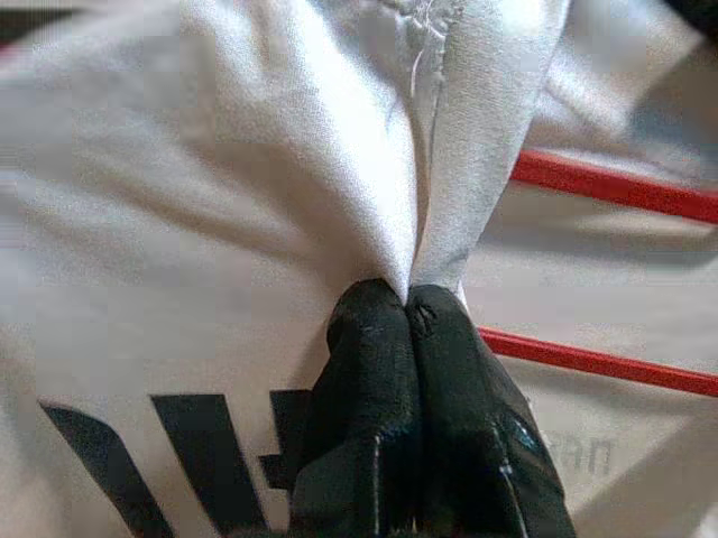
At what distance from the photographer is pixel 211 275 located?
0.346 feet

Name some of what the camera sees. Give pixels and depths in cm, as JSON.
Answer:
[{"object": "white shirt", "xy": [223, 167], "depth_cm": 9.1}]

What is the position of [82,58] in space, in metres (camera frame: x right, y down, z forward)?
(-0.054, -0.040, 0.087)

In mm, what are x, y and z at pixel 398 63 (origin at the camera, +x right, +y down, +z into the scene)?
(6, -37, 83)

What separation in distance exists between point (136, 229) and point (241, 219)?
0.082ft

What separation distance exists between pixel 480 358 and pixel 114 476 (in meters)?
0.15

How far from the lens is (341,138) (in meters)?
0.08

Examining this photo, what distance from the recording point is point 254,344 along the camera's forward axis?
0.11m

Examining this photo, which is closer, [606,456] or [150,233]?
[150,233]

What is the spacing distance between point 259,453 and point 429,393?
94 mm

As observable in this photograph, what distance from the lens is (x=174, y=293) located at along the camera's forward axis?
109mm

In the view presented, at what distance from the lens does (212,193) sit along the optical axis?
0.308ft

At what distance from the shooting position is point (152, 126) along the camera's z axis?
9.0cm

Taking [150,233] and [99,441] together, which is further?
[99,441]

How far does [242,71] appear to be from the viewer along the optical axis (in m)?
0.08

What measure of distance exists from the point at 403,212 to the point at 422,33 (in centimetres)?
3.1

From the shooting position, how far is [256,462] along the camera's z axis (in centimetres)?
14.3
